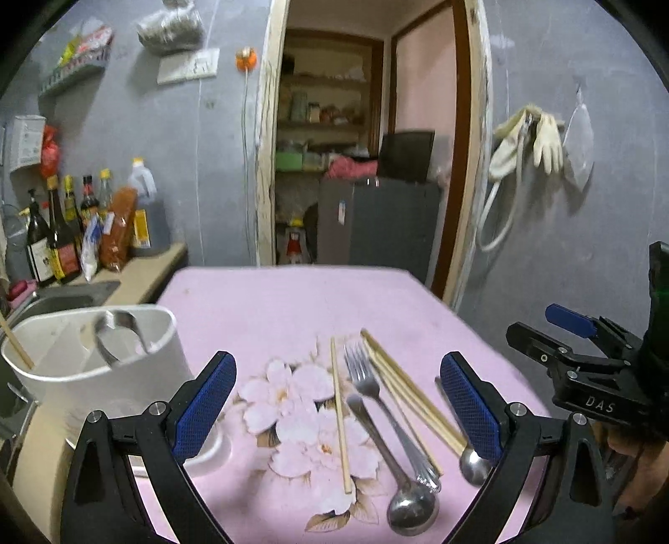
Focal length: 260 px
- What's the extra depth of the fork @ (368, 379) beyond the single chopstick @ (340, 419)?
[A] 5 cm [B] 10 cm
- [A] 5 cm
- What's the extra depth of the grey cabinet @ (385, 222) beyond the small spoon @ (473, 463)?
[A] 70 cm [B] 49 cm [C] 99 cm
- [C] 99 cm
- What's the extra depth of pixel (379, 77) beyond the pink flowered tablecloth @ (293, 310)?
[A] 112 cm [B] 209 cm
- [A] 112 cm
